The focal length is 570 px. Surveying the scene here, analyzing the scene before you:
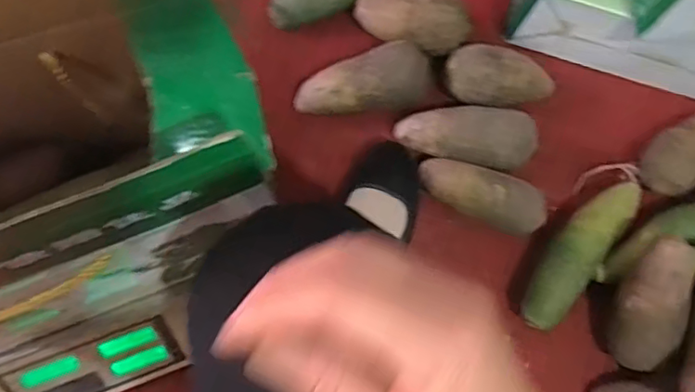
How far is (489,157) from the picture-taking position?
2.262 feet

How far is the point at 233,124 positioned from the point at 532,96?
48.7 centimetres

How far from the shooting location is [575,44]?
0.712 metres

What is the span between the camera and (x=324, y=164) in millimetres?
769

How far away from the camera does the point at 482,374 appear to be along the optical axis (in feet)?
0.566

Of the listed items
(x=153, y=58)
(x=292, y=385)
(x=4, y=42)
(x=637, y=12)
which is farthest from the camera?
(x=637, y=12)

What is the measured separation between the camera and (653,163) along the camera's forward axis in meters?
0.699

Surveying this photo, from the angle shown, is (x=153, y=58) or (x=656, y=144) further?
(x=656, y=144)

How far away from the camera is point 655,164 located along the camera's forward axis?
0.697m

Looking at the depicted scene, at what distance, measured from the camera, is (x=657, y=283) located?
23.98 inches

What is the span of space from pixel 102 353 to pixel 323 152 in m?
0.355

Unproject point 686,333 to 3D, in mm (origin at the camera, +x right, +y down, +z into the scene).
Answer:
(375, 152, 638)

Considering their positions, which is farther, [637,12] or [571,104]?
[571,104]

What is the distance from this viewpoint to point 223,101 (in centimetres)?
35.0

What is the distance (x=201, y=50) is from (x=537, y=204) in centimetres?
47.1

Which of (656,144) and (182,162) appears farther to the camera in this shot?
(656,144)

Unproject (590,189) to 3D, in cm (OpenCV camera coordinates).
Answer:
(31.5, -0.9, 74.3)

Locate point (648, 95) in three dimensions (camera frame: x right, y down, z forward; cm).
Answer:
(39.4, -13.2, 74.8)

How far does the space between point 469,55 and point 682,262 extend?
1.090ft

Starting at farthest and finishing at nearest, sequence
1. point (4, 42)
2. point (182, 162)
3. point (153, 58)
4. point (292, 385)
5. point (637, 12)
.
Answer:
point (637, 12) → point (4, 42) → point (153, 58) → point (182, 162) → point (292, 385)

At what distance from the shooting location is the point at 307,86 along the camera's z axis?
72.2 cm

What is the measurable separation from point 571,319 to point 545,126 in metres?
0.249

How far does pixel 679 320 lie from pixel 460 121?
326 millimetres
